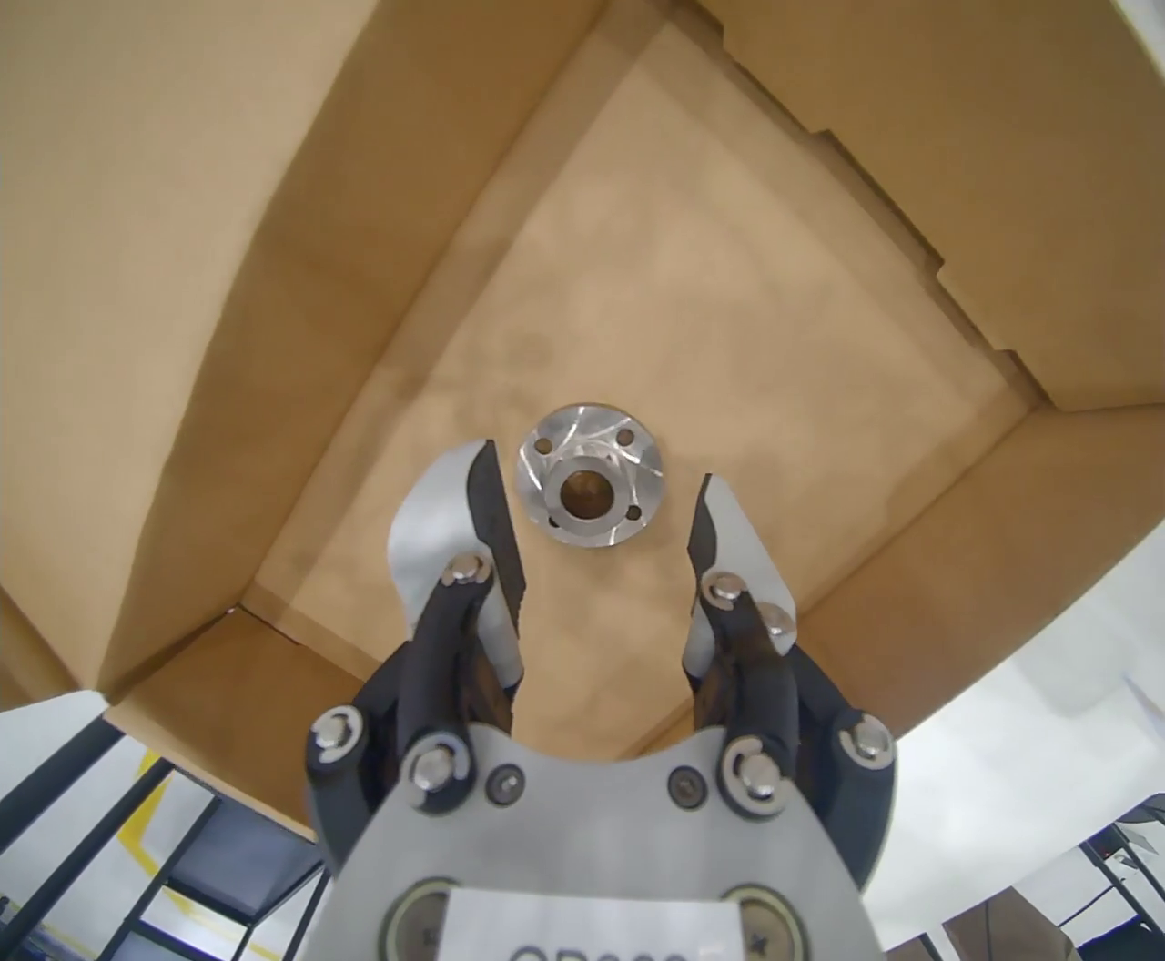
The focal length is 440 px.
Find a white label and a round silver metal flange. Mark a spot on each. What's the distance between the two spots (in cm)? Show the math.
White label: at (582, 929), depth ≈ 4.7 cm
Round silver metal flange: at (590, 490), depth ≈ 16.1 cm
Difference in the image plane ≈ 4.9 cm
Depth difference = 16.1 − 4.7 = 11.4 cm
Total distance = √(difference in the image plane² + depth difference²) = √(4.9² + 11.4²) = 12.4 cm
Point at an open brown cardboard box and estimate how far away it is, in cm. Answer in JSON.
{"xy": [727, 300], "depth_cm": 14.3}
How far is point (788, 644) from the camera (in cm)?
8.4
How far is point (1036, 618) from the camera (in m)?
0.12
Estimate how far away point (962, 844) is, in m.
0.25
